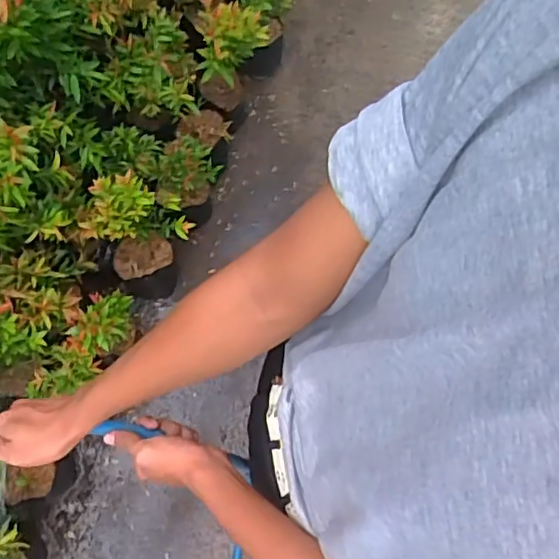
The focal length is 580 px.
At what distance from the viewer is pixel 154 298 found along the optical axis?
1.52 m

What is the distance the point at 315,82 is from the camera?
1.76m

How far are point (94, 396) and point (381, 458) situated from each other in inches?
11.80

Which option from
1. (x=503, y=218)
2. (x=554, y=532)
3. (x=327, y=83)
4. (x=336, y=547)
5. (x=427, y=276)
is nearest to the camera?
(x=554, y=532)

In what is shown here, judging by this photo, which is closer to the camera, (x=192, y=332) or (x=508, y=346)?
(x=508, y=346)

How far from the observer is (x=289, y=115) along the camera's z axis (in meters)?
1.74

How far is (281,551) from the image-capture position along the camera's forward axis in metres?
0.51

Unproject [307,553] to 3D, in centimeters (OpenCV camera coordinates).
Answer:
(2.4, 24.1, 51.0)

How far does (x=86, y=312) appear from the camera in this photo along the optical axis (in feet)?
3.98

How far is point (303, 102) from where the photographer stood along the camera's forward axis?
1752 millimetres

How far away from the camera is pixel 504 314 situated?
261mm

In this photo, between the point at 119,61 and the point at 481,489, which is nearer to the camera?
the point at 481,489

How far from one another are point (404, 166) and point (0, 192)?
101.0 cm

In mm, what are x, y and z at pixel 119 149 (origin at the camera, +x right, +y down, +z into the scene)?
(-393, -319, 1401)

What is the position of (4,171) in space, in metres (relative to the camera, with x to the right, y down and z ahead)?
(-0.543, -0.213, 1.121)

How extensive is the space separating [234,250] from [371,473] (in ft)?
4.23

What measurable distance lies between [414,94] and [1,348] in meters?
1.12

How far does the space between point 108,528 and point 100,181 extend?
0.84 metres

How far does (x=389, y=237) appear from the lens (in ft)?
1.14

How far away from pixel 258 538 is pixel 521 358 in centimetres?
35.4

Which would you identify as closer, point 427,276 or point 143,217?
point 427,276

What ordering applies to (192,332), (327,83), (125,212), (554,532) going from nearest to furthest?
(554,532) < (192,332) < (125,212) < (327,83)

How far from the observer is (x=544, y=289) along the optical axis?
243mm
